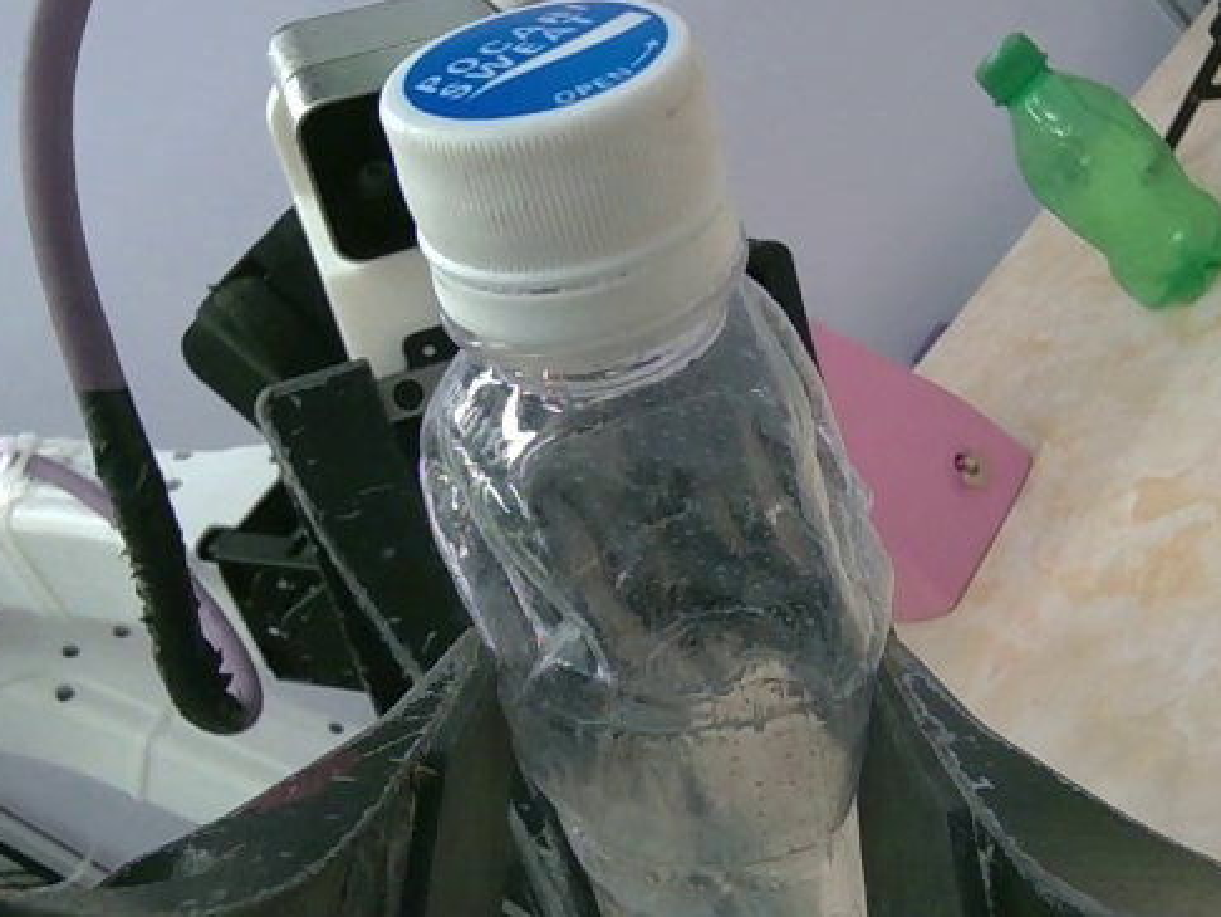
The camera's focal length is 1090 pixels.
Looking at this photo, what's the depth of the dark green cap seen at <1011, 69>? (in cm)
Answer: Relative to the camera, the dark green cap seen at <1011, 69> sits at a depth of 51.3 cm.
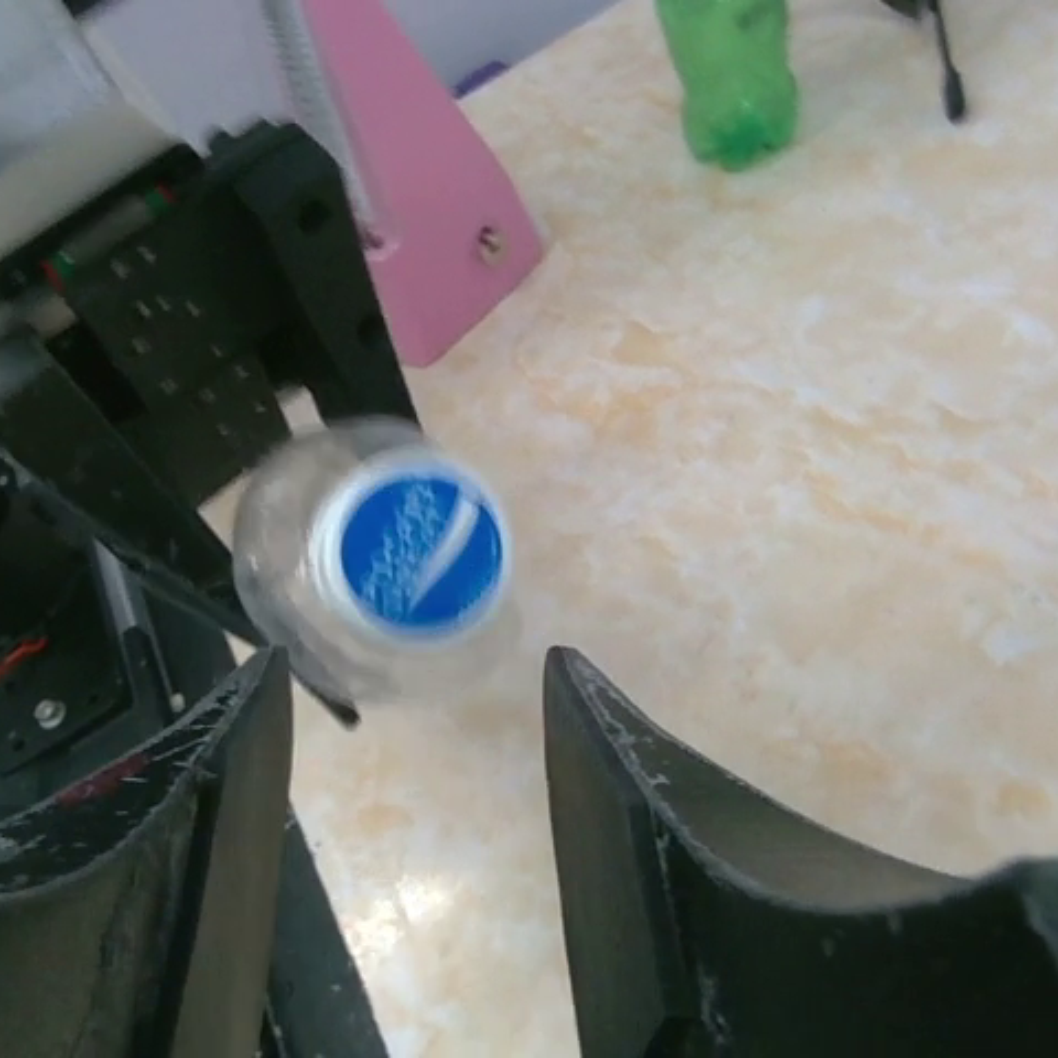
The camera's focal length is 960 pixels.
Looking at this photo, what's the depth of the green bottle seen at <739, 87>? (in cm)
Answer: Relative to the camera, the green bottle seen at <739, 87> sits at a depth of 48.7 cm.
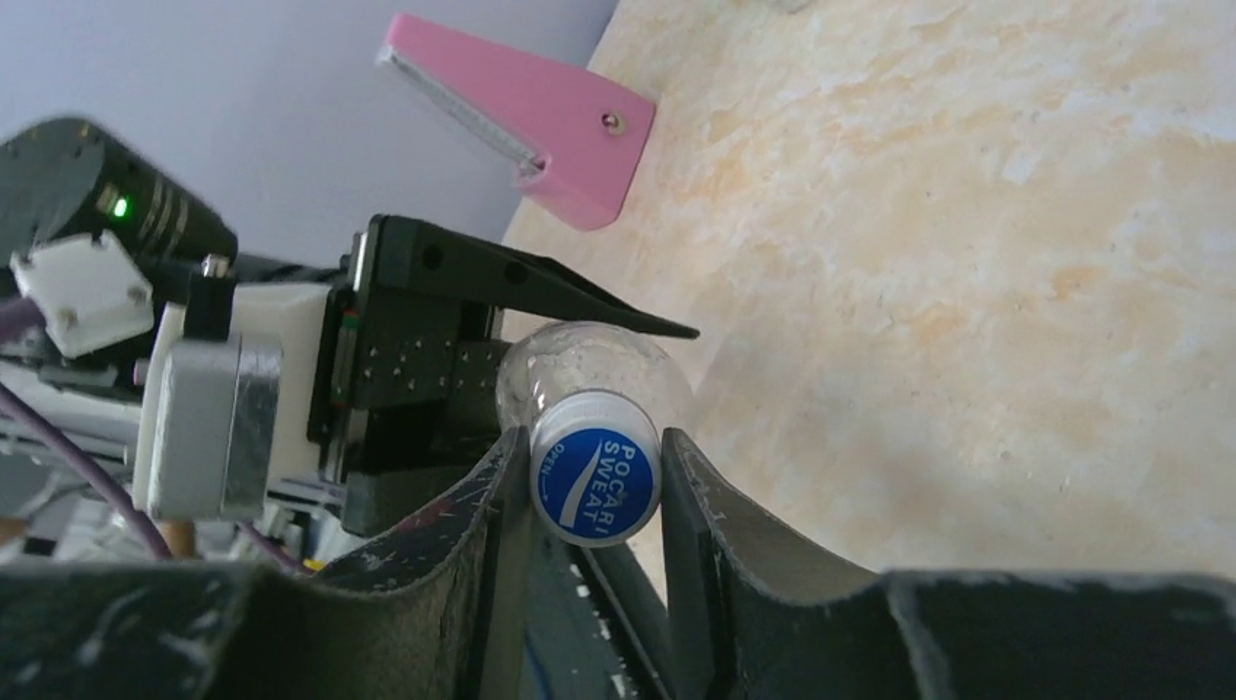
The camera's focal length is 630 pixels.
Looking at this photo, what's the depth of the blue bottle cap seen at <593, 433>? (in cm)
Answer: Relative to the camera, the blue bottle cap seen at <593, 433> sits at a depth of 12.4 cm.
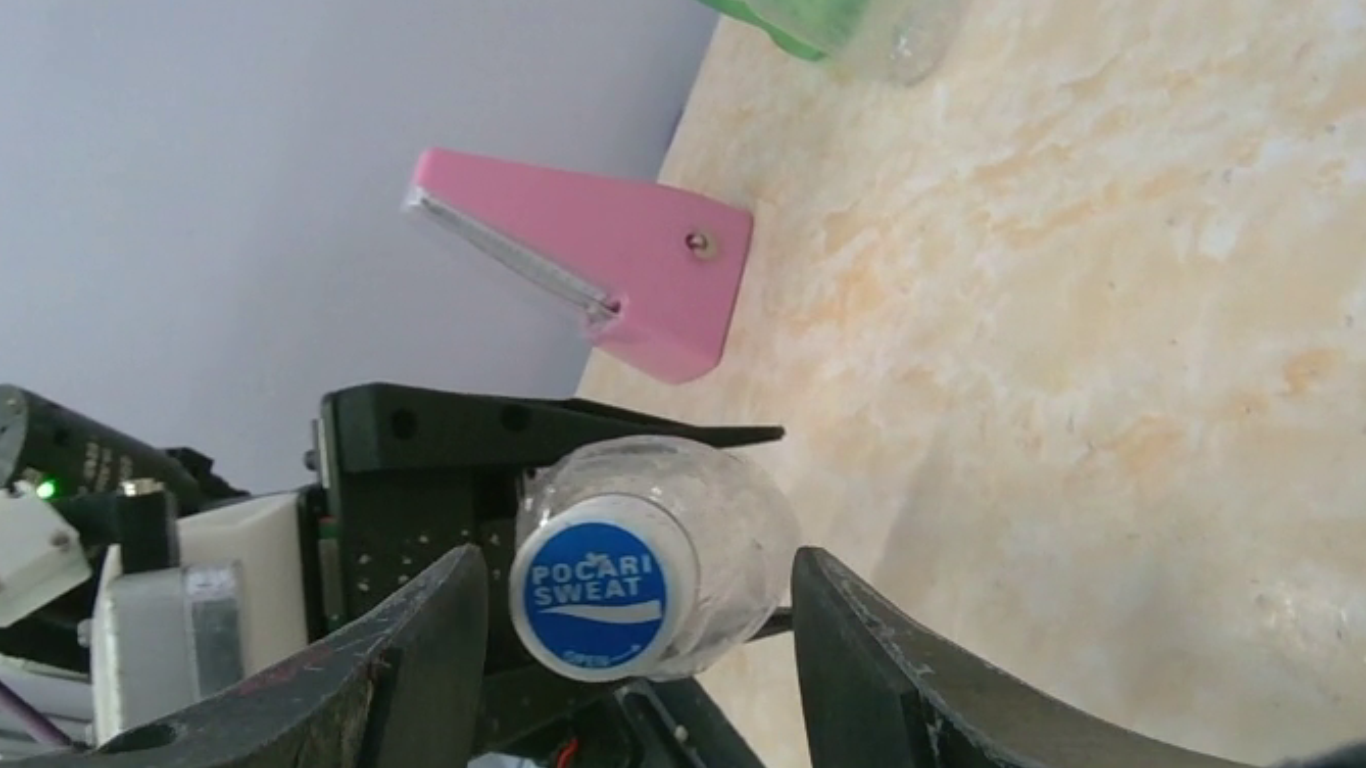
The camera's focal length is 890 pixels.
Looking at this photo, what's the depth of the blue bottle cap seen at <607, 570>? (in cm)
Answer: Relative to the camera, the blue bottle cap seen at <607, 570> sits at a depth of 14.5 cm.
